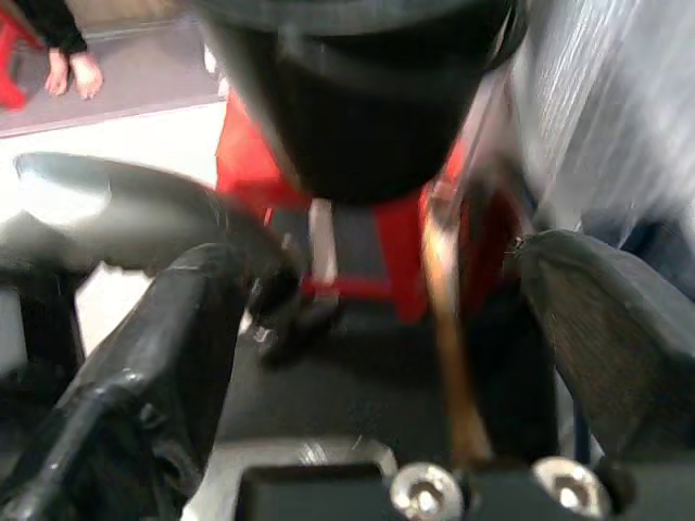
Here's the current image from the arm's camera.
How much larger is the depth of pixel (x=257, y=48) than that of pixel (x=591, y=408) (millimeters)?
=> 188 mm
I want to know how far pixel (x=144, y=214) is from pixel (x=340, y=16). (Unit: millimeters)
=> 211 mm
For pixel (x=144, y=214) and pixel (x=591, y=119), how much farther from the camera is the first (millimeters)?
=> 140 mm
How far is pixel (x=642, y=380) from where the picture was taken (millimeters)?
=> 65 mm
